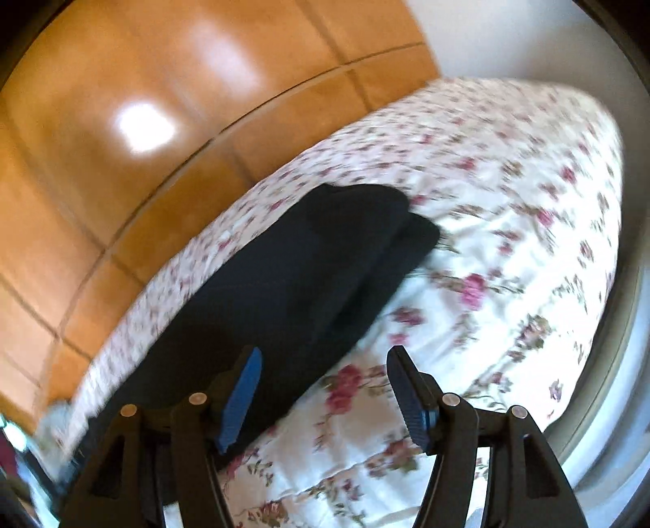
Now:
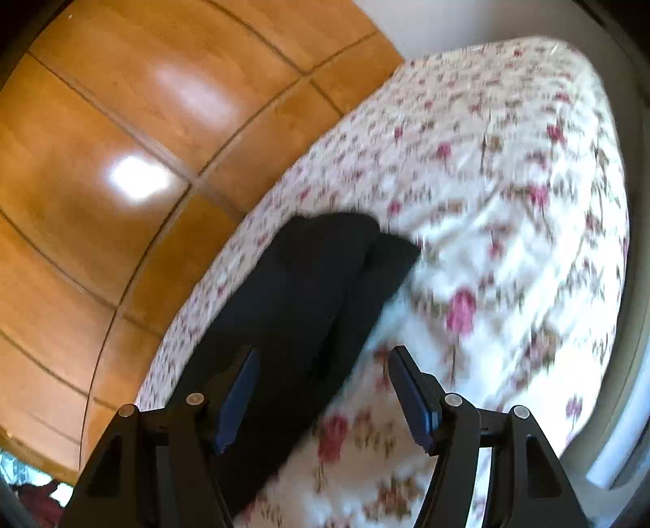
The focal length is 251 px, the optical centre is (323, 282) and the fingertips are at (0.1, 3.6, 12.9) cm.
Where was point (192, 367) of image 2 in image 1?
[181, 318]
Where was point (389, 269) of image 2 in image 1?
[413, 246]
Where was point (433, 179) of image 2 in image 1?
[456, 184]
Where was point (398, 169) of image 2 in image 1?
[424, 169]
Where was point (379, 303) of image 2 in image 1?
[401, 274]
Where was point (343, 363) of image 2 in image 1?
[362, 320]
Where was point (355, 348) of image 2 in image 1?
[374, 308]
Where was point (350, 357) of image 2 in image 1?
[369, 315]
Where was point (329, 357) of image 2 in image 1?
[349, 315]
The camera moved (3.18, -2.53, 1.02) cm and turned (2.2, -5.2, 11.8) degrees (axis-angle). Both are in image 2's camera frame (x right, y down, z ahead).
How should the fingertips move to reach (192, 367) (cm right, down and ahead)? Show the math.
Match in image 1: (181, 318)
Lens distortion: too large to triangulate
Estimated depth ≈ 22.9 cm
Right of the camera ≈ -13.8 cm
Down from the camera ≈ 9.0 cm
Offset = (right, down, depth) - fingertips = (-13.8, 9.0, 22.9) - (0.1, 3.6, 12.9) = (-13.9, 5.4, 10.0) cm
Would the fingertips close on that exact spot? no
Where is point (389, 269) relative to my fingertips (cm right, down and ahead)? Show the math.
Match in image 1: (413, 246)
Lens distortion: too large to triangulate
Estimated depth ≈ 15.4 cm
Right of the camera ≈ 4.2 cm
Down from the camera ≈ -0.9 cm
Offset = (right, down, depth) - fingertips = (4.2, -0.9, 15.4) - (0.1, 3.6, 12.9) = (4.1, -4.5, 2.5) cm
Would the fingertips close on that exact spot? no
